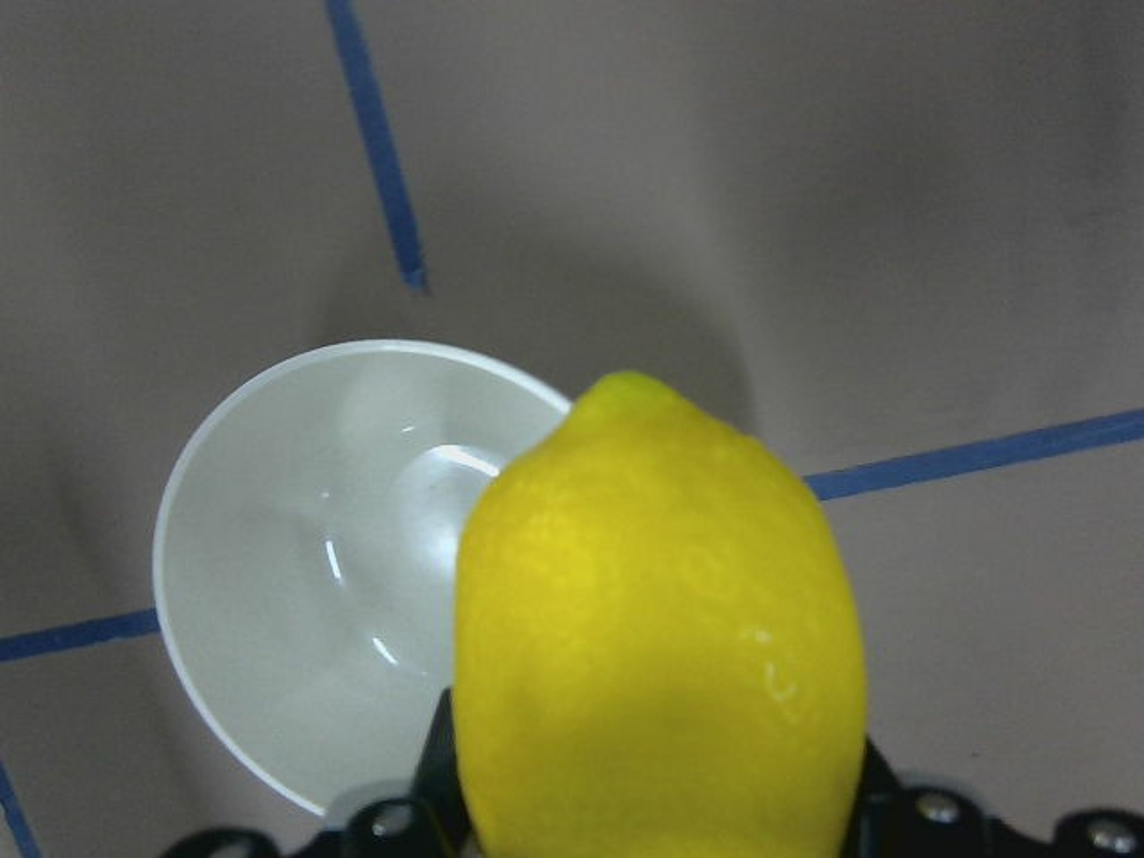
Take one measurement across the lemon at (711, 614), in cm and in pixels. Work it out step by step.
Physical size ≈ 6.3 cm
Edges: (456, 614), (857, 614)
Size in the image = 857 − 456 = 401 px
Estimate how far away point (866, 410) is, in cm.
27.4
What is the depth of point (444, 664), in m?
0.30
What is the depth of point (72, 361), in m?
0.30
